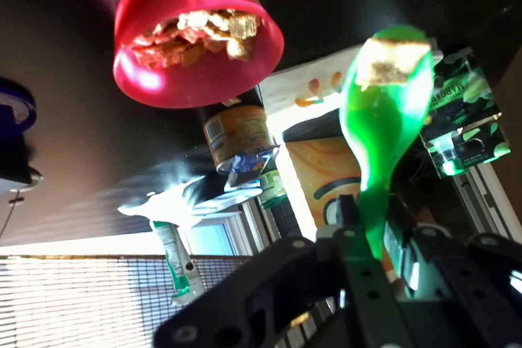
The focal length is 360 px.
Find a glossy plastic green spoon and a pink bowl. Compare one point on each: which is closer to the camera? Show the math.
Glossy plastic green spoon: at (384, 110), depth ≈ 13.0 cm
Pink bowl: at (178, 87), depth ≈ 32.2 cm
Comparison: 13.0 < 32.2
Closer: glossy plastic green spoon
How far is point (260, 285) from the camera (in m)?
0.098
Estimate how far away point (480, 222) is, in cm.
168.6
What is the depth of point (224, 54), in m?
0.316
